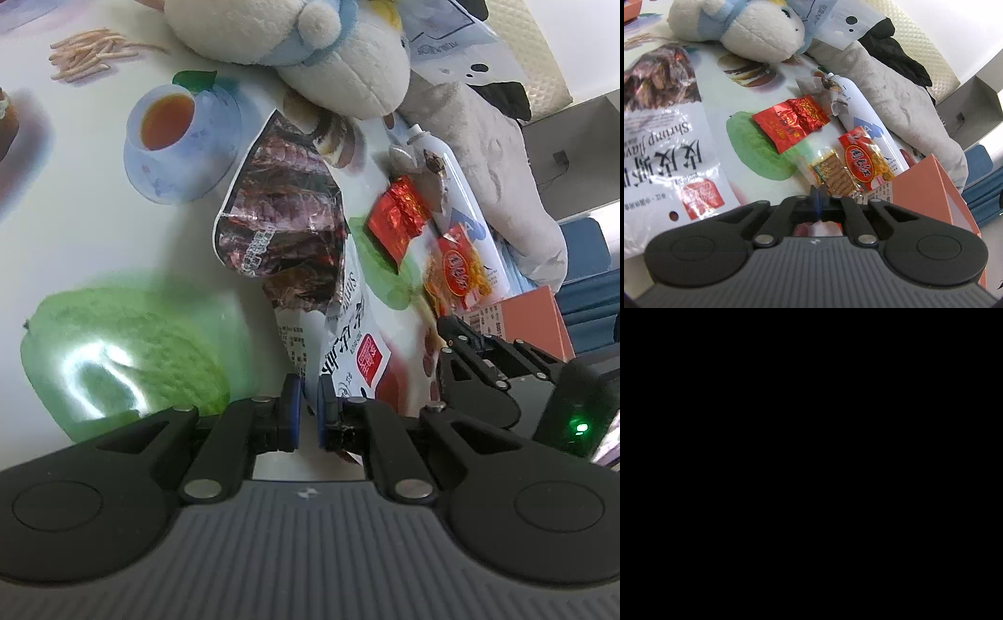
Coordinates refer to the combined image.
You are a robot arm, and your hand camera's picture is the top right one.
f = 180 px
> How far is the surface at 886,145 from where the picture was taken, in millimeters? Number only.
246
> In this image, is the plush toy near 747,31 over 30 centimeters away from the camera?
nope
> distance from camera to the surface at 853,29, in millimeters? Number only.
245
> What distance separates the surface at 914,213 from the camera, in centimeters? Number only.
6.9
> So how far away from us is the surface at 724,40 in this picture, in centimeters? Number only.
18.8
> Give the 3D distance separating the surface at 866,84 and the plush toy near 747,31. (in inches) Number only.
10.5
